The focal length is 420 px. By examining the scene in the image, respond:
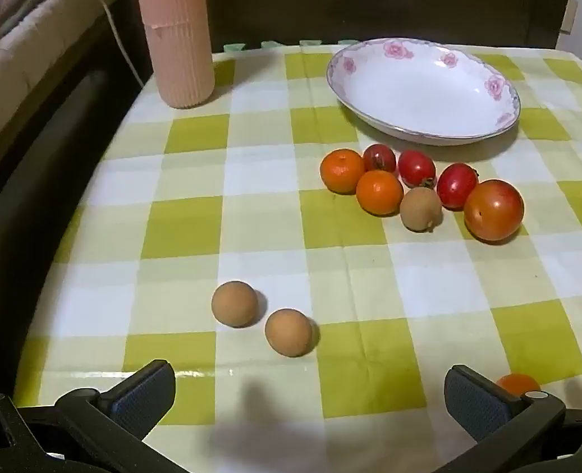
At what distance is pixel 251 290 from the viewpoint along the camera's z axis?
231 mm

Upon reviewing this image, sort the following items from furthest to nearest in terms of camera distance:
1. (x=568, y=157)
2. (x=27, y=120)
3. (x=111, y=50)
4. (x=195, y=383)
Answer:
(x=111, y=50), (x=568, y=157), (x=27, y=120), (x=195, y=383)

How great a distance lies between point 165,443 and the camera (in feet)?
0.625

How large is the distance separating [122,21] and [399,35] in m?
0.340

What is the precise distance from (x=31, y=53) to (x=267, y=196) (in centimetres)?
22.8

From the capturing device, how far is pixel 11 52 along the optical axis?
0.789 feet

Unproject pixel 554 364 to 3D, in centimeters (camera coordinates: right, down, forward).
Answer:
(15.7, 7.4, 20.7)

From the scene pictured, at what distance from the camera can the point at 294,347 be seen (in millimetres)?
213

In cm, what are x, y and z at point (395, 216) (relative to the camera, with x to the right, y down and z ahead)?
(7.3, -1.4, 28.9)

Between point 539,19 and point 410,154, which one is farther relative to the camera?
point 539,19

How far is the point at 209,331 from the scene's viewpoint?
23.4 centimetres

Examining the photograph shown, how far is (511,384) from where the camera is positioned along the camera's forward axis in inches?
7.23

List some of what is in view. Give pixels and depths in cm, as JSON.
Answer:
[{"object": "brown longan", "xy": [421, 210], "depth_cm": 26.7}, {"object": "tall pink ribbed container", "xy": [172, 10], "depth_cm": 30.8}, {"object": "large tomato", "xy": [494, 211], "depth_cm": 25.1}]

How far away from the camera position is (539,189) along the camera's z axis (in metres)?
0.304

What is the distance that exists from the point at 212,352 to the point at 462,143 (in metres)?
0.237

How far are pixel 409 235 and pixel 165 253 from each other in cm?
16.5

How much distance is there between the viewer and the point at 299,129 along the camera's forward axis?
359 millimetres

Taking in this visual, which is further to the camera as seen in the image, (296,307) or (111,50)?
(111,50)
